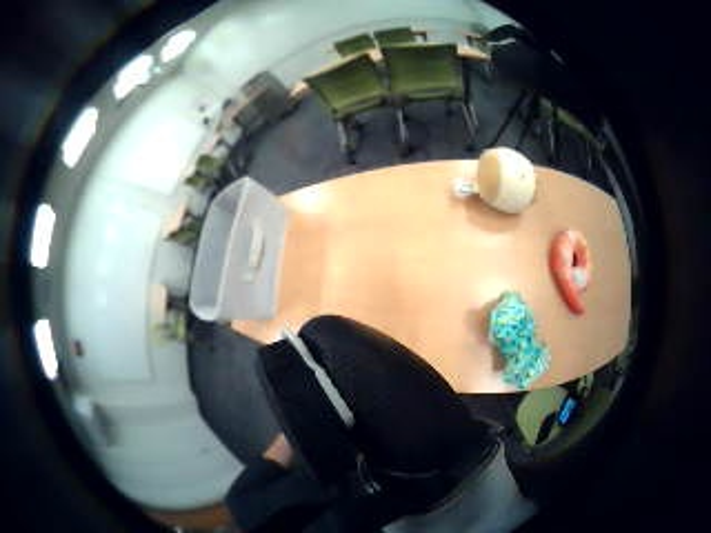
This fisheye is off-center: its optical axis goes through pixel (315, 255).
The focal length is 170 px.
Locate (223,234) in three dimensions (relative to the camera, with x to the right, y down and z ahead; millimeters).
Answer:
(-317, -72, 544)

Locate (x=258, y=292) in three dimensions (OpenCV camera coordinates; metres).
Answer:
(-0.138, 0.090, 0.400)

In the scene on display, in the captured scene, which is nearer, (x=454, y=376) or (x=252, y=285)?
(x=454, y=376)

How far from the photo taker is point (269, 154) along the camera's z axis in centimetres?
232.1

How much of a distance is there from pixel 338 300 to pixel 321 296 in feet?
0.146

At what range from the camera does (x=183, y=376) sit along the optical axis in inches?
72.36

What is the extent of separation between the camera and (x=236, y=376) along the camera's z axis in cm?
142.1

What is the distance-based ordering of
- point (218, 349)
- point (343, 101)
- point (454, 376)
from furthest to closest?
1. point (218, 349)
2. point (343, 101)
3. point (454, 376)

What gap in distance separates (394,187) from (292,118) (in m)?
3.071

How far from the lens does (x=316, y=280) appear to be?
0.399 metres

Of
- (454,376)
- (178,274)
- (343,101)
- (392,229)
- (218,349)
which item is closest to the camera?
(454,376)

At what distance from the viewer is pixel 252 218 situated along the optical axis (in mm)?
399

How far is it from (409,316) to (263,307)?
12.81 inches

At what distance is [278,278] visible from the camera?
0.455m

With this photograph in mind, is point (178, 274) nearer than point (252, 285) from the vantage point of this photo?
No

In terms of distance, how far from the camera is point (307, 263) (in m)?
0.426

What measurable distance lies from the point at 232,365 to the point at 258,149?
3171 mm

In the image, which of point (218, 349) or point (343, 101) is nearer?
point (343, 101)

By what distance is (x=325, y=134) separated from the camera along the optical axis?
5.903ft

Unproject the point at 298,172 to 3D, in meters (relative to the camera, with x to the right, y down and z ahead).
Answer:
(-0.190, -0.932, 1.808)

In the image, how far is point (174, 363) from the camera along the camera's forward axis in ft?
5.897

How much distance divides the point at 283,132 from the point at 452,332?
3117 millimetres

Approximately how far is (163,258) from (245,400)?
2.357m
